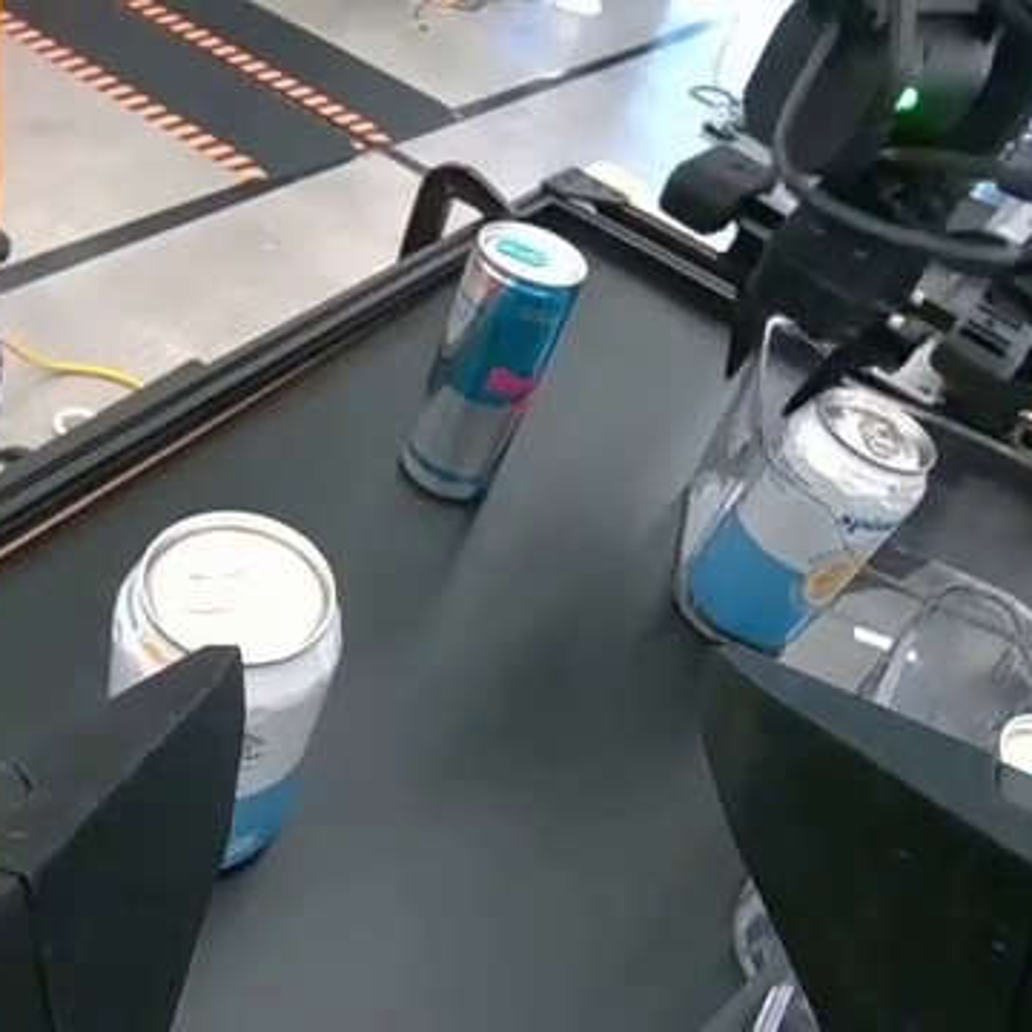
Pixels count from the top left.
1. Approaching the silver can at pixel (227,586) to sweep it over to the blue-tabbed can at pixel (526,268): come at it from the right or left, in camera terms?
left
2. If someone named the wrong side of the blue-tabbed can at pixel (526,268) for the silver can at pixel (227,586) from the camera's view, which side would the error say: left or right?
right
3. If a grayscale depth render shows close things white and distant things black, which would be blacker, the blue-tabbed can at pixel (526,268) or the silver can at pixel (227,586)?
the blue-tabbed can
